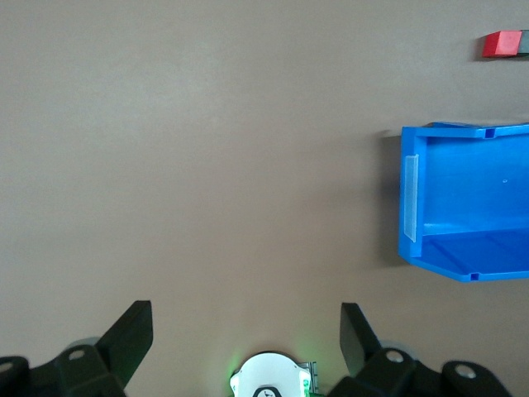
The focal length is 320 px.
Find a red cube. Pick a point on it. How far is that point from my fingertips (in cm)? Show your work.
Where the fingertips would meet: pixel (246, 323), depth ≈ 16.4 cm
Red cube: pixel (499, 44), depth ≈ 50.4 cm
Forward = object depth − fingertip depth = 50.4 − 16.4 = 34.0 cm
Right of the fingertips ≈ 37.9 cm
Down from the fingertips ≈ -31.2 cm
Distance = √(forward² + right² + down²) = √(34.0² + 37.9² + (-31.2)²) = 59.7 cm
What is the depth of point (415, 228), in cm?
56.2
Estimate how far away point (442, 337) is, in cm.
68.8
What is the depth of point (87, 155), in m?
0.600
